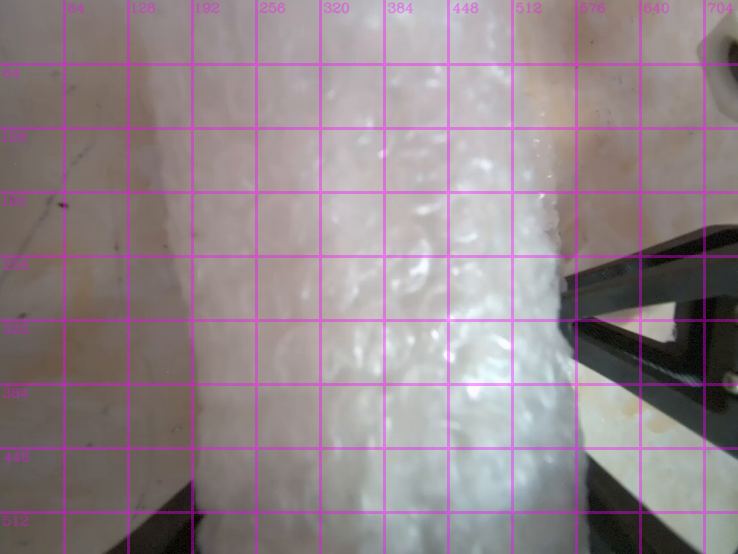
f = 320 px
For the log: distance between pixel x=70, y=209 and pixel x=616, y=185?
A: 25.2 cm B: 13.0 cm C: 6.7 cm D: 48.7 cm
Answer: A
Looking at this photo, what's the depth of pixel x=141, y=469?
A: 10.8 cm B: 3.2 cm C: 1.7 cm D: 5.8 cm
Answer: A
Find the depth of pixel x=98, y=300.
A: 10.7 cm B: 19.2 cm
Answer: A
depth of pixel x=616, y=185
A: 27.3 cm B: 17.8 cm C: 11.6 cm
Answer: B
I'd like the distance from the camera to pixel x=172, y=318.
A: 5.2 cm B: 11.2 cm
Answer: B
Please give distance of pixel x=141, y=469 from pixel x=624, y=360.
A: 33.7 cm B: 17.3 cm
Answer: B
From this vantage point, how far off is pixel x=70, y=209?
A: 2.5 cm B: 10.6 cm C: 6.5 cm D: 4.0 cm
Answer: B
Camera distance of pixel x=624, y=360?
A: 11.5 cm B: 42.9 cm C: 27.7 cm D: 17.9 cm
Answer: A
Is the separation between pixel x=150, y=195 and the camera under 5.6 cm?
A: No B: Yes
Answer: A
